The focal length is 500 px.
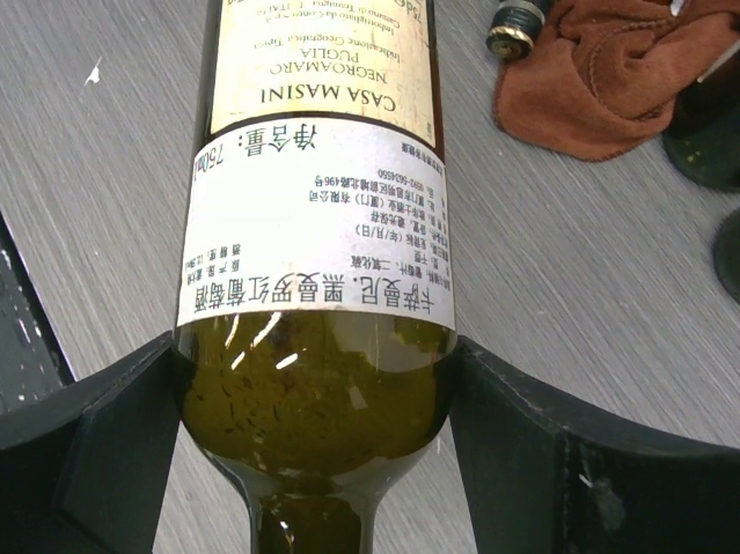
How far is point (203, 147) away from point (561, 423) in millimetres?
100

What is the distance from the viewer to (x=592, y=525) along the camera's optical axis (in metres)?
0.069

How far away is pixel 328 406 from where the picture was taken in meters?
0.099

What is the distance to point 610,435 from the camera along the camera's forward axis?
76 mm

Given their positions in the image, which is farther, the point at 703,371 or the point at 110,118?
the point at 110,118

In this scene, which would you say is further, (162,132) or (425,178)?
(162,132)

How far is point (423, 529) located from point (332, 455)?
0.700 ft

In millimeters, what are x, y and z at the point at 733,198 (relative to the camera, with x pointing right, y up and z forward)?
(218, 47, 321)

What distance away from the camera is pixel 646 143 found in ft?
1.073

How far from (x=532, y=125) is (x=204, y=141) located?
0.245 metres

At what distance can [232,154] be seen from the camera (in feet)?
0.374

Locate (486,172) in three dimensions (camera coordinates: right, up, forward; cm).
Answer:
(7.2, 6.5, 32.3)

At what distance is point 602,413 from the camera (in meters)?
0.091

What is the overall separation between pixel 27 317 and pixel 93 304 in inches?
1.77

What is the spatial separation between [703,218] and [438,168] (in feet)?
0.861

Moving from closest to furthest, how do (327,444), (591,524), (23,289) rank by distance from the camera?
(591,524) → (327,444) → (23,289)

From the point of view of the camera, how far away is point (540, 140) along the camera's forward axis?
0.316m

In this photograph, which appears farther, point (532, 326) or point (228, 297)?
point (532, 326)

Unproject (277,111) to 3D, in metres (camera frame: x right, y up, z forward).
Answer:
(-0.021, 0.038, 0.114)

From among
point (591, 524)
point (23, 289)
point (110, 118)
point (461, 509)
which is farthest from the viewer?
point (110, 118)

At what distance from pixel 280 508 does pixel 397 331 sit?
4.6 centimetres

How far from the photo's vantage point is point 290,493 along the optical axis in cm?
10.4

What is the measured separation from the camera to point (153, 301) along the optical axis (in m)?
0.306
